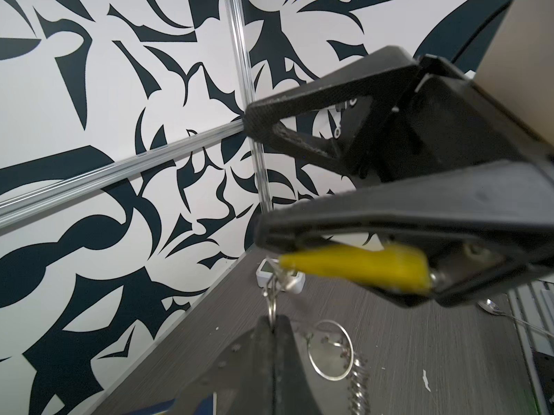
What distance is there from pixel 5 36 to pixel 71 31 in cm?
9.1

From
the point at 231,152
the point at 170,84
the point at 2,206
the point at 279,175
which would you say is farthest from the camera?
the point at 279,175

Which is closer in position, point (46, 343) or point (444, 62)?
point (444, 62)

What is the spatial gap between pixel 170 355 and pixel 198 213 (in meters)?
0.341

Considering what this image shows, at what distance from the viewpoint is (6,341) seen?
15.25 inches

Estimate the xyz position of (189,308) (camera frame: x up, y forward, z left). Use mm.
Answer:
(-281, 700, 262)

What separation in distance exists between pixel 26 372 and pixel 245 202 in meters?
0.636

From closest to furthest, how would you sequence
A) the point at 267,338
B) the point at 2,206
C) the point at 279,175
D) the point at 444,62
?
1. the point at 267,338
2. the point at 444,62
3. the point at 2,206
4. the point at 279,175

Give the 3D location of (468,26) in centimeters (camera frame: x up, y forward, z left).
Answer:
(34.4, 46.5, -38.7)

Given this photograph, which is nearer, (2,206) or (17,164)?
(2,206)

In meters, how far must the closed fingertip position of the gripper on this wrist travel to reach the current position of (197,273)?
0.682

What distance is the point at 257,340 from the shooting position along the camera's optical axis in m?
0.078

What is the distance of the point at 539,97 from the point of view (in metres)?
0.080

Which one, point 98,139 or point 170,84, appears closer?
point 98,139

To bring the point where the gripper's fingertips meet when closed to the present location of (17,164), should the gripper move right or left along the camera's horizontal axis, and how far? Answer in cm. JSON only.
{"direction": "left", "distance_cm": 41.9}

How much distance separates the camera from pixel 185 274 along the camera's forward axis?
0.681 meters

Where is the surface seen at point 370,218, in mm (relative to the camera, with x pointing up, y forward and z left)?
(-3, 66, -26)

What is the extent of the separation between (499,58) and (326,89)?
0.218 ft

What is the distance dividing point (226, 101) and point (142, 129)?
29.0cm

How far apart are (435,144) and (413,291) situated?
0.058m

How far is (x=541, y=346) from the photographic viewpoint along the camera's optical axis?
0.475m

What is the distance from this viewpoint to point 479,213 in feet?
0.205

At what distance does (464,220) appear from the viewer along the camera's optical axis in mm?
63

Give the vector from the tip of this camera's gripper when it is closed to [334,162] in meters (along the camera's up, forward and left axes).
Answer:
(0.072, 0.039, -0.037)

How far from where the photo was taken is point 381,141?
0.131 metres

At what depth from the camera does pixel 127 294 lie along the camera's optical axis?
547 mm

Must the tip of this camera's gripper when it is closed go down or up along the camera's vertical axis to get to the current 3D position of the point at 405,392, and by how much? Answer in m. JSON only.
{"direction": "down", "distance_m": 0.267}
